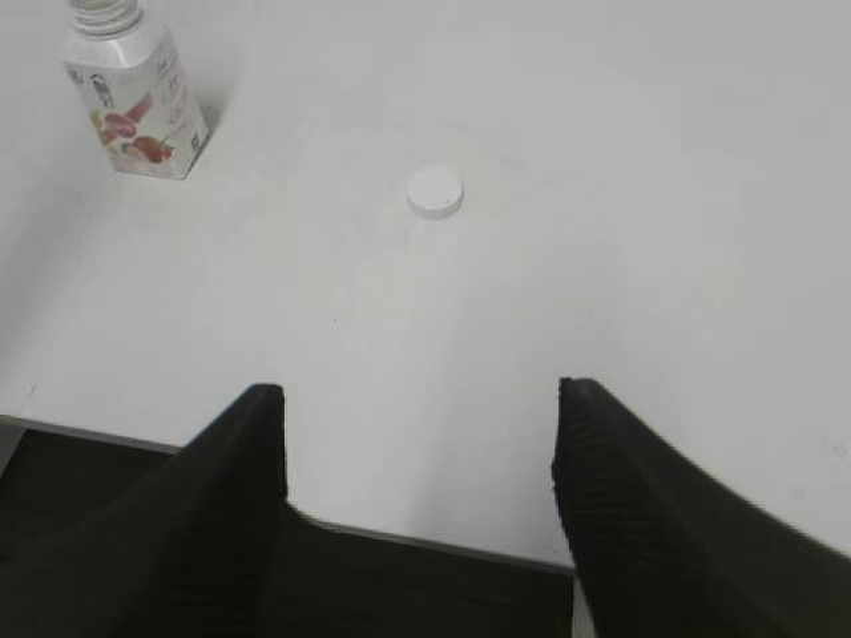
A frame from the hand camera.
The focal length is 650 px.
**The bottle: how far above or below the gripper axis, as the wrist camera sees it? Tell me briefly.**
Looks like 0.038 meters up.

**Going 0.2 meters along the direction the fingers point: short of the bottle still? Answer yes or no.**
Yes

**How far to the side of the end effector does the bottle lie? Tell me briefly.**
It comes to 0.145 meters to the left.

